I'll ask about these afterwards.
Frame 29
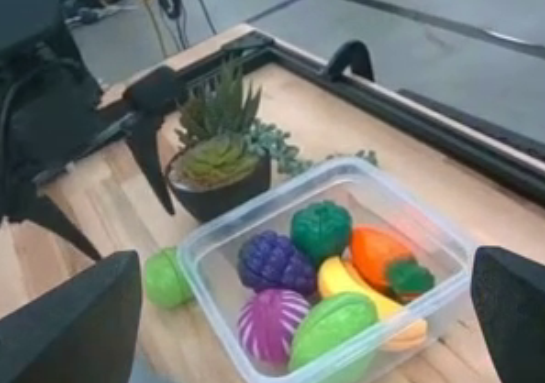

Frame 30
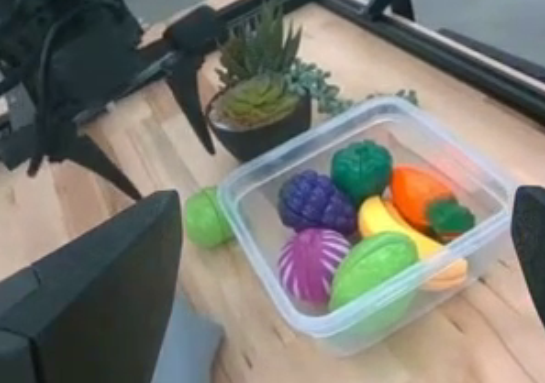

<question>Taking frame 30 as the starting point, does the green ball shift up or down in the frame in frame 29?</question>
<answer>down</answer>
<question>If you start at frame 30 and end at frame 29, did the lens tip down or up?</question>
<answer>up</answer>
